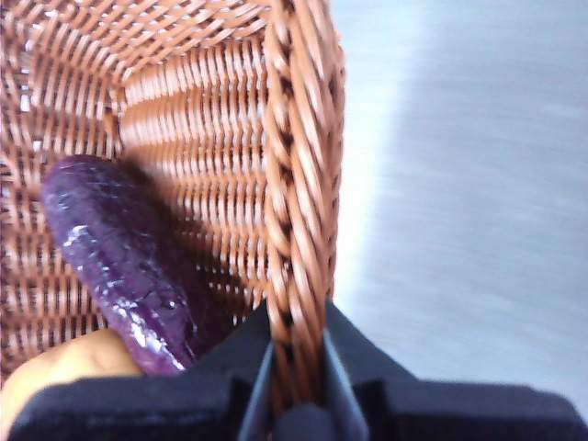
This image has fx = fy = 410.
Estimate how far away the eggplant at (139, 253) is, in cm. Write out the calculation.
Actual size ≈ 3.9 cm
Edges: (89, 288), (170, 232)
Size in the image = sqrt((170 - 89)^2 + (288 - 232)^2) = 98 px
Depth = focal length * actual size / size in the image = 410 * 3.9 / 98 = 16.3 cm
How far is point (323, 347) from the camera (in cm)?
9.6
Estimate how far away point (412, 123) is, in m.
0.436
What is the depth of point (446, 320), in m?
0.364
